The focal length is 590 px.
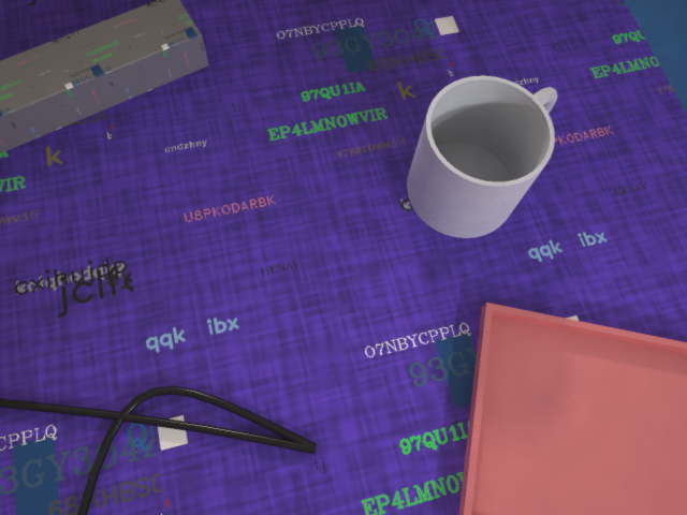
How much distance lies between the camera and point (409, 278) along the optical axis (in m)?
0.425

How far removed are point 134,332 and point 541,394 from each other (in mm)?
277

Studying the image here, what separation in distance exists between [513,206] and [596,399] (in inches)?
5.55

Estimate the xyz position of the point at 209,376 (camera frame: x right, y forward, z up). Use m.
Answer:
(-0.088, 0.393, -0.079)

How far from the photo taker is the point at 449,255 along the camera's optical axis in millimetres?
433

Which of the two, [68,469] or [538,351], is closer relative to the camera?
[68,469]

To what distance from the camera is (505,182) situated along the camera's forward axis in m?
0.366

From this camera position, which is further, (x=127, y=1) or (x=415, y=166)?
(x=127, y=1)

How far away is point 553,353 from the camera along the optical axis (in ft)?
1.337

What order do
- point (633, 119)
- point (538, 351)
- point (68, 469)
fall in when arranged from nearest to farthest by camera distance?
point (68, 469) → point (538, 351) → point (633, 119)

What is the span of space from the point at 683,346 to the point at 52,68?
0.487 meters

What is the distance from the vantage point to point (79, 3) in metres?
0.501

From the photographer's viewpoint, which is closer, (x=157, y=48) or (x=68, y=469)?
(x=68, y=469)

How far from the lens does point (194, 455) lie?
1.227ft

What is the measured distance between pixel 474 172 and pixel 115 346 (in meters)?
0.289

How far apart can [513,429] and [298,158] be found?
24.8 centimetres

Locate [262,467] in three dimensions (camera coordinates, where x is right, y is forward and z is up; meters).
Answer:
(-0.051, 0.373, -0.132)

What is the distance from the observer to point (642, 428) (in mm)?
392

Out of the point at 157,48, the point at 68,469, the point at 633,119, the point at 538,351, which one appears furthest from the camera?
the point at 633,119

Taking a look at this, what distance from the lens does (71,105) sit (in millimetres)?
441

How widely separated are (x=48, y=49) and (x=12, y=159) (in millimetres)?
86

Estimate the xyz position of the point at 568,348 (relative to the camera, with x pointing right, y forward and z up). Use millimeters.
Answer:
(155, 409, -63)

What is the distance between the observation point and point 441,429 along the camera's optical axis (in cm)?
38.8
